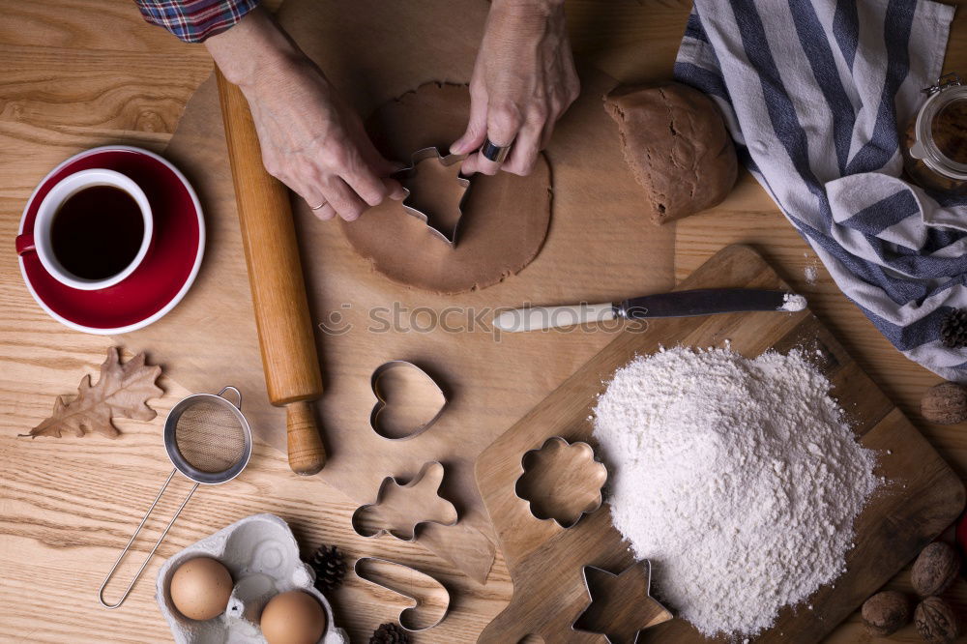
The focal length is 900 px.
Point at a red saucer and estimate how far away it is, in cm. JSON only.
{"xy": [155, 267], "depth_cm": 69.6}
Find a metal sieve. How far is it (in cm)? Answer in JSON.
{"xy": [196, 456], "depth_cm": 71.3}
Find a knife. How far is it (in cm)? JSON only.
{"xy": [653, 308], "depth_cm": 71.1}
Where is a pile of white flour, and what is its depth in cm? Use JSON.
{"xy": [731, 481], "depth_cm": 66.3}
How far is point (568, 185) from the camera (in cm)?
73.9
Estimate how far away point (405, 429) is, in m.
0.728
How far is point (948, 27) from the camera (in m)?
0.735
